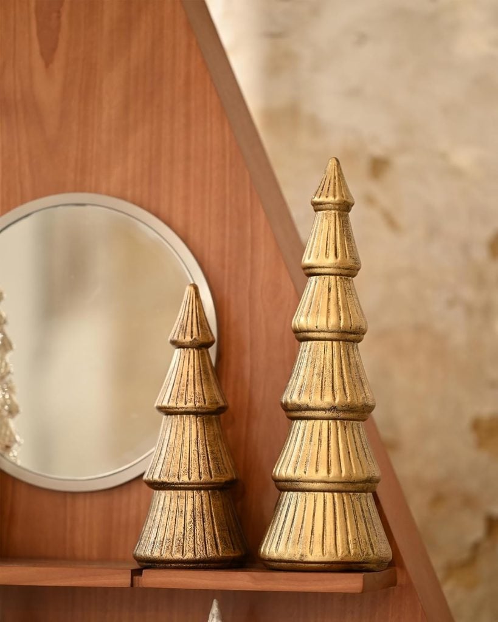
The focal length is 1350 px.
Q: The tall gold tree figurine located at (328, 413) length in mm? No need to be exact. Just the number.
A: 310
Q: What depth would a depth sensor at the camera report for the tall gold tree figurine located at (328, 413) in mm? No need to be exact. Just the number.
A: 1013
